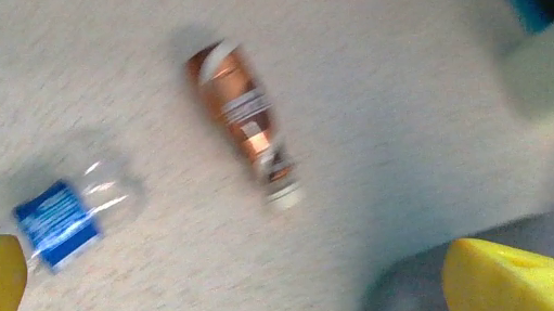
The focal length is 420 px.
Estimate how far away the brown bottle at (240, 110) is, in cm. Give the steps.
True size ≈ 16.3 cm
Endpoints: (205, 48), (293, 204)
Size in pixels = √((293 - 205)² + (204 - 48)²) = 179 px
Distance from the camera = focal length × true size / size in pixels = 420 × 16.3 / 179 = 38.2 cm
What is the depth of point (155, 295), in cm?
33.8
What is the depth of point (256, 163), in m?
0.38
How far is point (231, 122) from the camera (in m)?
0.38
